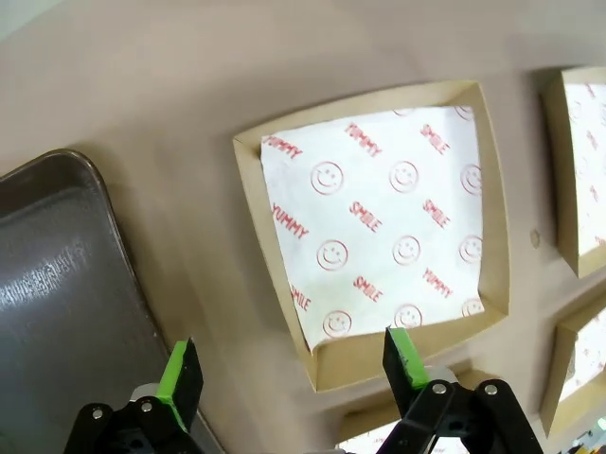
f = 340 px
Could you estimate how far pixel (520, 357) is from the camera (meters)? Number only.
0.241

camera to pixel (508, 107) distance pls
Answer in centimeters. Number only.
19.1

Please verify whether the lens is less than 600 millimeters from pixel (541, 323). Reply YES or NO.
YES.

